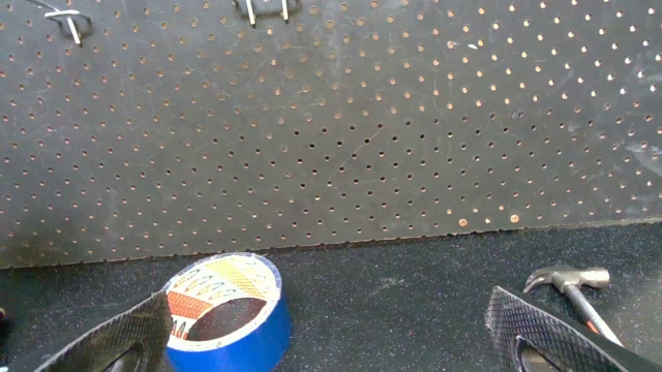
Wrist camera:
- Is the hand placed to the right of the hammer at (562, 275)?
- No.
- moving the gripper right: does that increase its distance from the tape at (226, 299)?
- Yes.
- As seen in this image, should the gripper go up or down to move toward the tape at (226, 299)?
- Down.
